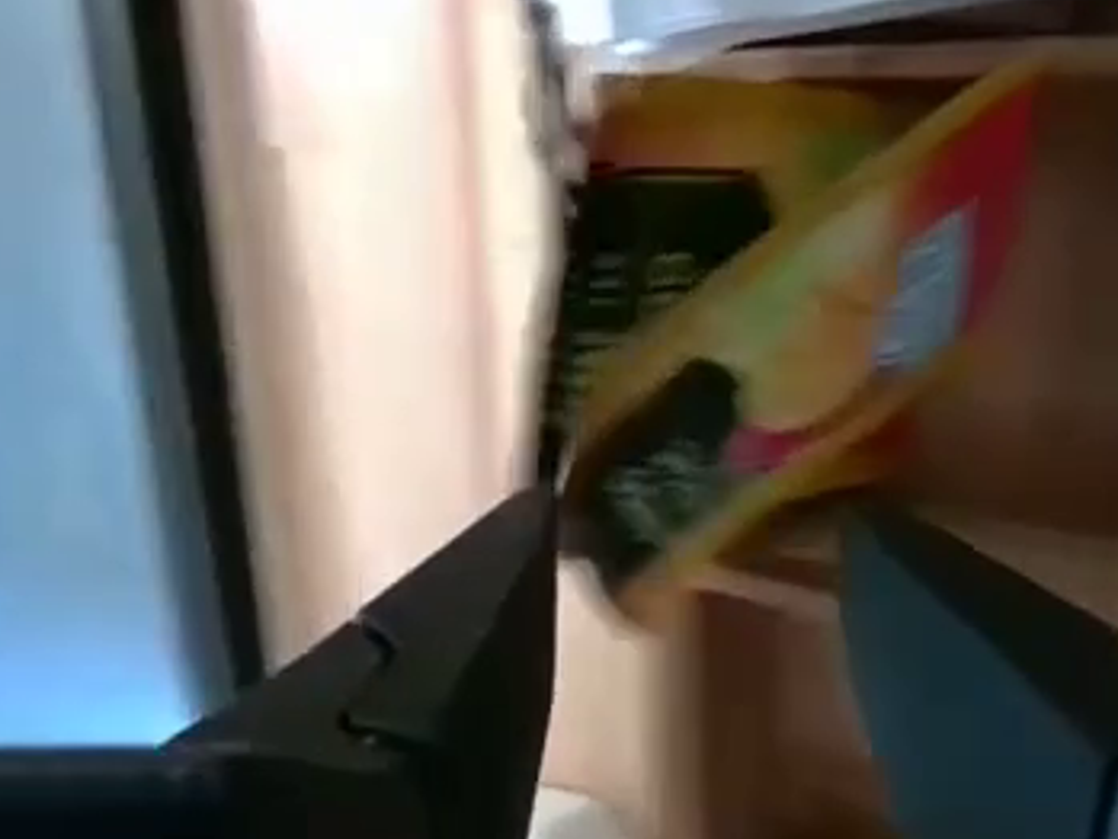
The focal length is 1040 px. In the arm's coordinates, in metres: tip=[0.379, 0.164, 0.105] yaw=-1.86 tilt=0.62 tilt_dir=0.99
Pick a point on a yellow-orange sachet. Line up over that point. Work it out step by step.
Yellow-orange sachet: at (792, 360)
Going straight down, the gripper lands at: (815, 492)
Offset right in the image ~ -0.001 m
Offset up in the image ~ 0.017 m
Image right, in the arm's axes = (cos(yaw), sin(yaw)) = (cos(-1.86), sin(-1.86)) = (-0.285, -0.958)
Image up, in the arm's axes = (-sin(yaw), cos(yaw)) = (0.958, -0.285)
Move = offset right * image right + offset up * image up = -0.001 * (-0.285, -0.958) + 0.017 * (0.958, -0.285) = (0.017, -0.004) m
Target = tip + move = (0.379, 0.164) + (0.017, -0.004) = (0.396, 0.160) m
Distance to move = sqrt(0.017**2 + (-0.004)**2) = 0.017 m
Lined up already (within 0.02 m)? 0.017 < 0.02, so yes
